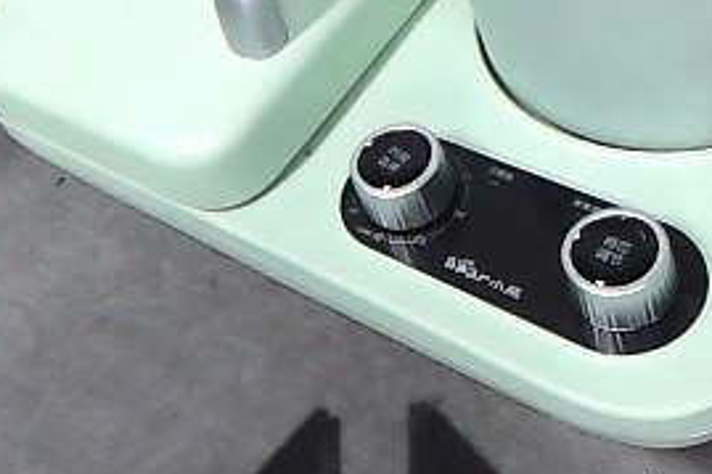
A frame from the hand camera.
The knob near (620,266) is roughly 3.2 centimeters across.
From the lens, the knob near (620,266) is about 35.9 centimeters away.
